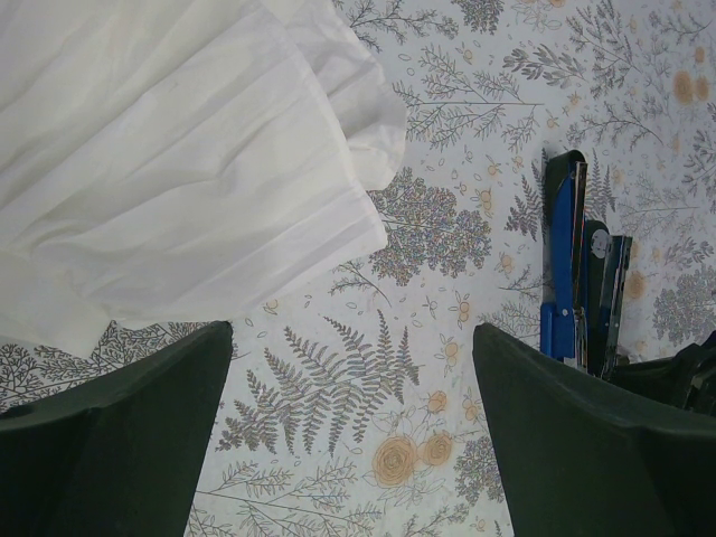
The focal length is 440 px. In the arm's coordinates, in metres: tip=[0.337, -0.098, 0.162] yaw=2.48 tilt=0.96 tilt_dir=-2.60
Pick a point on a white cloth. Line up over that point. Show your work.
White cloth: pixel (185, 179)
Going straight down, the gripper lands at: (258, 304)
Gap right in the picture: about -0.042 m
Gap up in the picture: about 0.070 m
Picture right, in the arm's axes = (cos(yaw), sin(yaw)) = (cos(2.48), sin(2.48)) = (-0.789, 0.614)
Picture up, in the arm's axes = (-sin(yaw), cos(yaw)) = (-0.614, -0.789)
Move = gap right * picture right + gap up * picture up = -0.042 * (-0.789, 0.614) + 0.070 * (-0.614, -0.789) = (-0.010, -0.081) m
New position = tip + move = (0.337, -0.098) + (-0.010, -0.081) = (0.327, -0.179) m
Distance to move = sqrt((-0.010)^2 + (-0.081)^2) = 0.082 m
Already lined up (within 0.02 m)? 0.082 >= 0.02, so no
